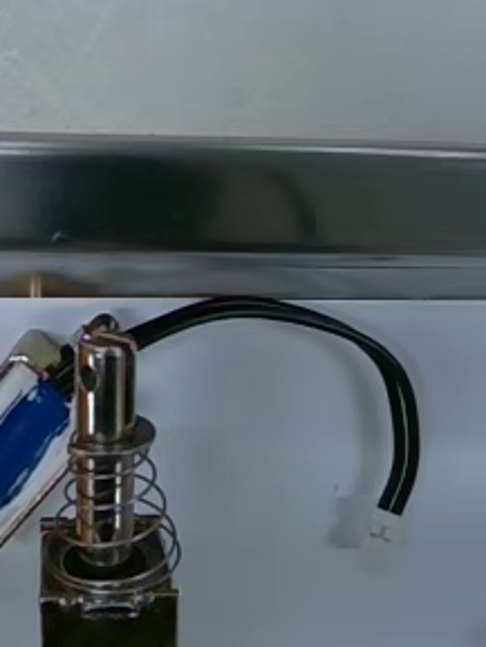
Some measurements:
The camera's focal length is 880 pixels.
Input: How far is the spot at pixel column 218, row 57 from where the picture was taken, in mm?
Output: 117 mm or so.
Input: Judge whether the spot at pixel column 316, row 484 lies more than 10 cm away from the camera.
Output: Yes
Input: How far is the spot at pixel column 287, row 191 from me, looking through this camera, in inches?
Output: 3.7 in, roughly.
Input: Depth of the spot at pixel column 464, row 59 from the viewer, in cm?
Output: It's 12.4 cm away.
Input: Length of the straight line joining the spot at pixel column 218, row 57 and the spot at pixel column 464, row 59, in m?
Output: About 0.034 m, straight-line.
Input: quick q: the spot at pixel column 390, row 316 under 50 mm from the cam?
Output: No
